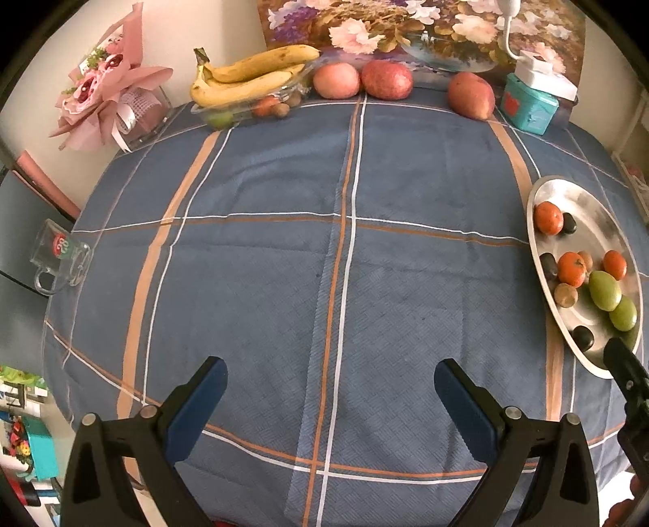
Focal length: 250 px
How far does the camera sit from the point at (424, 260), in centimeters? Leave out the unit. 20.5
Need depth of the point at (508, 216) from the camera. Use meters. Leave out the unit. 0.205
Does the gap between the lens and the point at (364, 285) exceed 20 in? no
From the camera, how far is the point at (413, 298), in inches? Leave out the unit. 7.7
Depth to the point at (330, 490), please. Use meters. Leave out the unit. 0.144
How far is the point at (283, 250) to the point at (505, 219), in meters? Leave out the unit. 0.230
